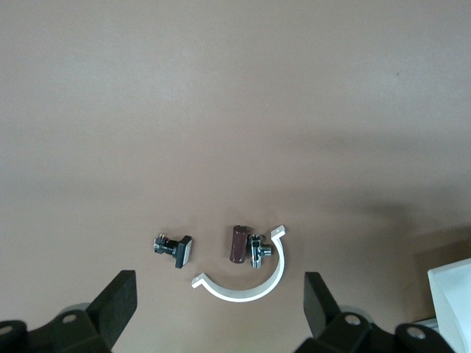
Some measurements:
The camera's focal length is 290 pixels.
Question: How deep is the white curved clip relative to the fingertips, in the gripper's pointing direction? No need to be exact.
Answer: 35 centimeters.

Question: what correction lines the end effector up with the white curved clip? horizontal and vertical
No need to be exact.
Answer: Right 5 centimeters, down 17 centimeters.

